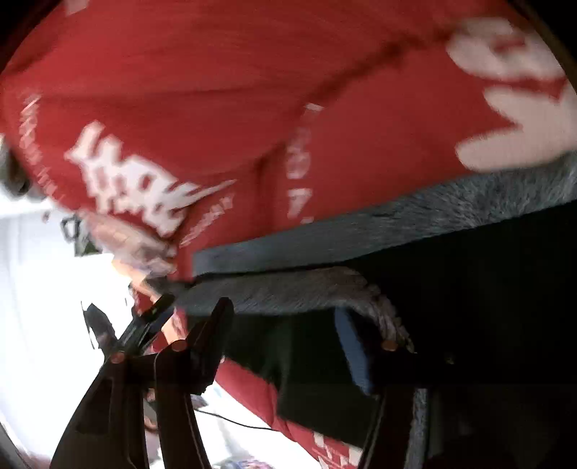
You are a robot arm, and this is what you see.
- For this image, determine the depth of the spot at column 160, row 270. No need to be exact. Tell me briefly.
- I'd say 26 inches.
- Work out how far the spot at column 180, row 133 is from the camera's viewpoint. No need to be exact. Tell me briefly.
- 9 inches.
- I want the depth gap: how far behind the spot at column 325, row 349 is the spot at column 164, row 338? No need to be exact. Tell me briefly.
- Just about 26 inches.
